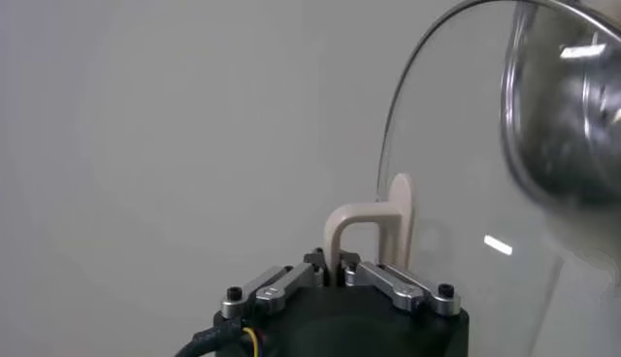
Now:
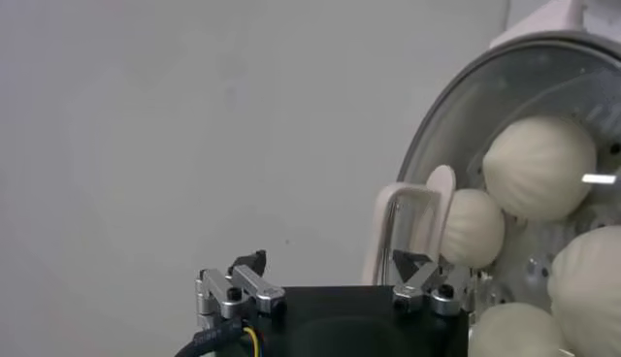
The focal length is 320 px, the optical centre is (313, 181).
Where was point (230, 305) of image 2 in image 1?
on the gripper
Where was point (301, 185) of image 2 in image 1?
[409, 26]
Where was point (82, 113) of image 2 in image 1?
out of view
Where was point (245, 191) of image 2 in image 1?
[350, 38]
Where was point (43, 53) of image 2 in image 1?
out of view
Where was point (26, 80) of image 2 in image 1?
out of view
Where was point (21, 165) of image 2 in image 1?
[163, 32]
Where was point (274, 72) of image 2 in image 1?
out of view
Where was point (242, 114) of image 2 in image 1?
out of view
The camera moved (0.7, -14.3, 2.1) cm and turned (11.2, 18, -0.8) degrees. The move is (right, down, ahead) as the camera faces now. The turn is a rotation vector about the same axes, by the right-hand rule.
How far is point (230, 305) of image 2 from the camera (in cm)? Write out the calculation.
In image 1: it moves with the camera, so can't triangulate
Depth ≈ 15.0 cm
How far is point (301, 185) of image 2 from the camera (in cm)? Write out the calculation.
In image 1: (409, 26)
Lens distortion: small
Without the rotation = (409, 26) rotated by (-11.2, -18, 0.8) degrees = (304, 103)
Parallax in y = 103 - 185 = -82 px
Pixels from centre = 103 - 181 = -78 px
Depth = (focal length × move down - pixels from centre × move ahead) / parallax = (320 × (-14.3) - (-78) × 2.1) / (-82) = (-4576 - (-163.8)) / (-82) = -4412.2 / (-82) = 53.8 cm
